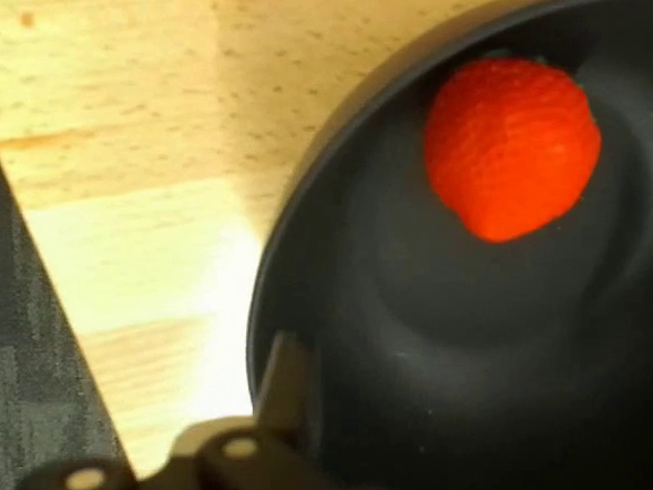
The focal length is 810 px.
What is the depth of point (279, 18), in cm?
20.8
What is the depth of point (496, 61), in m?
0.201
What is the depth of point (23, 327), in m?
1.202
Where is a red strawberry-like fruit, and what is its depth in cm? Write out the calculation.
Position in the image: (511, 151)
Endpoints: (469, 62), (548, 222)
Size in the image = √((548 - 469)² + (222 - 62)²) = 178 px
Physical size ≈ 4.4 cm
Depth = focal length · physical size / size in the image = 810 · 4.4 / 178 = 20.0 cm
